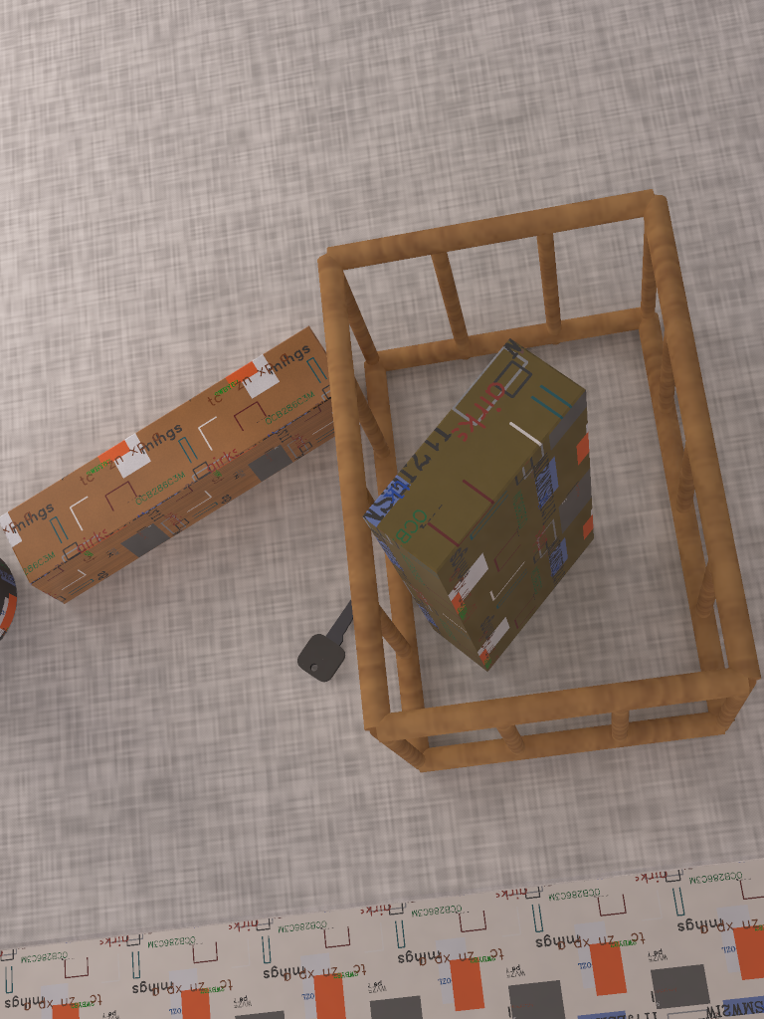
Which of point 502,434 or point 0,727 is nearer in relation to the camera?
point 502,434

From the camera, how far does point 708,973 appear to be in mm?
1430

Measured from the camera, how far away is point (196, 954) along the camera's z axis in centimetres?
152.7

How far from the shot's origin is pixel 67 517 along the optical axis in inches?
26.65

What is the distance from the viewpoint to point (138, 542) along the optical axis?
0.70m

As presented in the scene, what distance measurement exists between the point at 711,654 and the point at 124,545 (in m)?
0.30

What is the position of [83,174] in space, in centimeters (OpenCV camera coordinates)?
(-18.1, -20.3, 79.3)

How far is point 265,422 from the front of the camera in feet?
2.21

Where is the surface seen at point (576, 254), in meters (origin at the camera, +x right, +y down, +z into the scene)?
(0.107, -0.141, 0.723)

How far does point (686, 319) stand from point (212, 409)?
9.90 inches

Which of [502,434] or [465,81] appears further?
[465,81]

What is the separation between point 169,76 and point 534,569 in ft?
1.34

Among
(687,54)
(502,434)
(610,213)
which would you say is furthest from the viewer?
(687,54)

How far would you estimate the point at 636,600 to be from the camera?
0.66 m

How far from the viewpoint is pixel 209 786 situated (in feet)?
2.20

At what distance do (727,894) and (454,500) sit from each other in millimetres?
1121

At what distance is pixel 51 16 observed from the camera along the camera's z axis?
832 mm

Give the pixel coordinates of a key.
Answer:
[326, 649]
